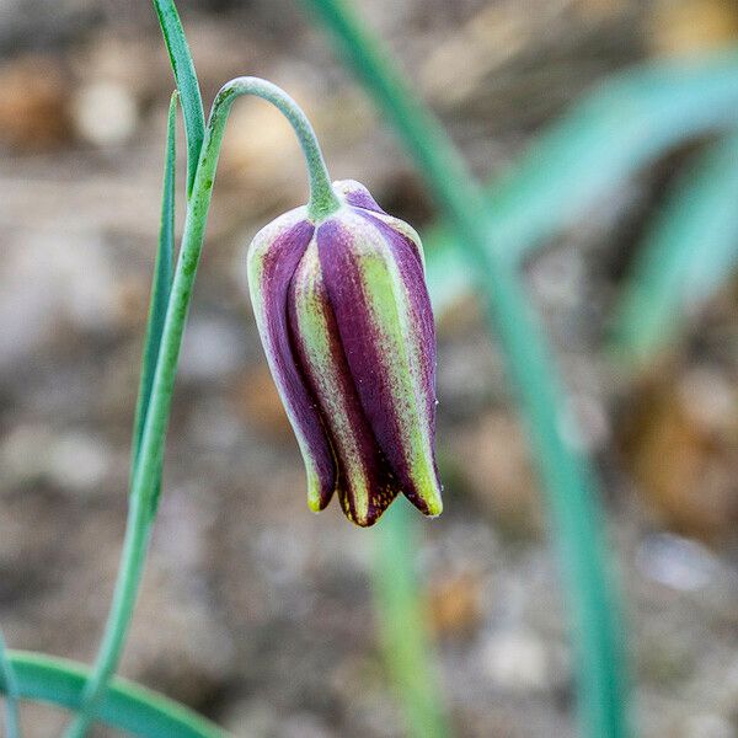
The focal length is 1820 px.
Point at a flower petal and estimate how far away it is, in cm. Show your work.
Pixel: (388, 341)
Edge pixels: (353, 210), (429, 513)
Size in pixels = sqrt((429 - 353)^2 + (513 - 210)^2) = 312 px
Real size ≈ 2.6 cm
Depth = focal length * real size / size in pixels = 1820 * 2.6 / 312 = 15.2 cm
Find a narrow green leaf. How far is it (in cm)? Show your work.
Pixel: (158, 281)
Edge pixels: (135, 458), (176, 92)
Size in pixels = sqrt((176 - 135)^2 + (458 - 92)^2) = 368 px
Real size ≈ 3.3 cm
Depth = focal length * real size / size in pixels = 1820 * 3.3 / 368 = 16.3 cm
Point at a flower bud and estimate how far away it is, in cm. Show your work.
Pixel: (352, 351)
Edge pixels: (335, 183), (379, 515)
Size in pixels = sqrt((379 - 335)^2 + (515 - 183)^2) = 335 px
Real size ≈ 2.8 cm
Depth = focal length * real size / size in pixels = 1820 * 2.8 / 335 = 15.2 cm
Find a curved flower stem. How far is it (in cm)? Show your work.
Pixel: (303, 133)
Edge pixels: (245, 76), (340, 206)
Size in pixels = sqrt((340 - 245)^2 + (206 - 76)^2) = 161 px
Real size ≈ 1.3 cm
Depth = focal length * real size / size in pixels = 1820 * 1.3 / 161 = 14.7 cm
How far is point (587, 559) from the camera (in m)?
0.231
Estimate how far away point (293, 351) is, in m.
0.154
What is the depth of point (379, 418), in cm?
15.3
